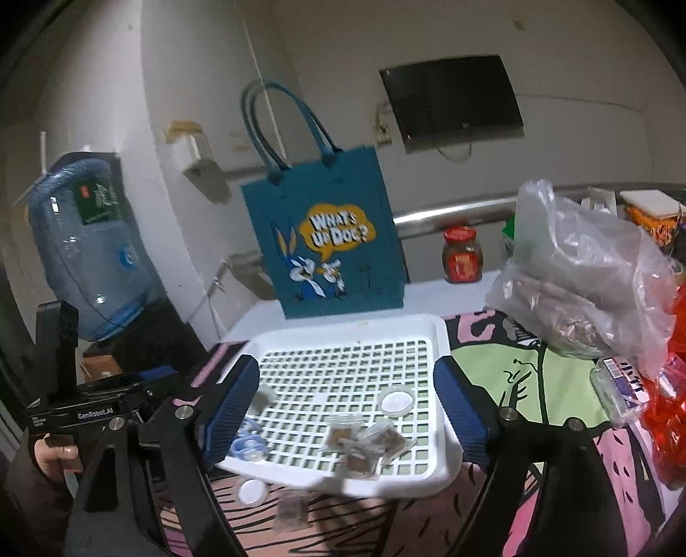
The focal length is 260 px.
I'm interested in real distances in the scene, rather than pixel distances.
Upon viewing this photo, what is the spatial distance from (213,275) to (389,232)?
0.429 metres

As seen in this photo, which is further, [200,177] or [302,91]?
[302,91]

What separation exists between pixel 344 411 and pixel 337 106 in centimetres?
162.7

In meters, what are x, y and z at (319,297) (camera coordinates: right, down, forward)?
(-0.052, 0.020, 0.533)

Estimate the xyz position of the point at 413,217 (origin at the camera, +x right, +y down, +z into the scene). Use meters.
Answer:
(0.141, -0.144, 0.518)

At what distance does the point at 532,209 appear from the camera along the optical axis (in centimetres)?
24.4

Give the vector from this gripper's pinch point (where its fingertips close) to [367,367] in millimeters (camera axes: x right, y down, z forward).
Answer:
(29, 70, 208)

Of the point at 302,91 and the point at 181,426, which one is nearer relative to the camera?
the point at 181,426

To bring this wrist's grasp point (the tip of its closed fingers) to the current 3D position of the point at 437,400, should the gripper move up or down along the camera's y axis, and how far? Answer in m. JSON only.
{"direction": "down", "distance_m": 0.086}

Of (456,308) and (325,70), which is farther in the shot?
(325,70)

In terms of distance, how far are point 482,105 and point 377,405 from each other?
62.37 inches

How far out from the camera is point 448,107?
113.8 centimetres

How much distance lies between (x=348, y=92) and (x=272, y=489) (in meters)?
1.750

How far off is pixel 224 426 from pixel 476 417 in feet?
0.284

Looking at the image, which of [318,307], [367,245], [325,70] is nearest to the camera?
[367,245]

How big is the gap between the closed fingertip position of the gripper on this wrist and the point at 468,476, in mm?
177

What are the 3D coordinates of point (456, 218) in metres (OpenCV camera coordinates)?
(0.228, -0.142, 0.494)

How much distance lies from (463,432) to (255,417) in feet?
0.970

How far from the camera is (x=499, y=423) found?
0.066 metres

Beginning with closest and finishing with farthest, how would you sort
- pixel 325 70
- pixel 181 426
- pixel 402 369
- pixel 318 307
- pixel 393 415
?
pixel 181 426
pixel 393 415
pixel 402 369
pixel 318 307
pixel 325 70

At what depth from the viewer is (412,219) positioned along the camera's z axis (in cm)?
51.8

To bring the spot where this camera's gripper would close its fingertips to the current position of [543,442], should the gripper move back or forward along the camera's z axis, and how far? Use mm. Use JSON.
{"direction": "back", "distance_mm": 74}

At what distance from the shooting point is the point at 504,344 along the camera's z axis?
0.303m

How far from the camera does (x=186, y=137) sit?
0.467 m

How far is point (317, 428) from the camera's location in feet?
0.871

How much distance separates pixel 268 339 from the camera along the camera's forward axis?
0.443m

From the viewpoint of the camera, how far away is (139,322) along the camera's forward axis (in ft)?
1.463
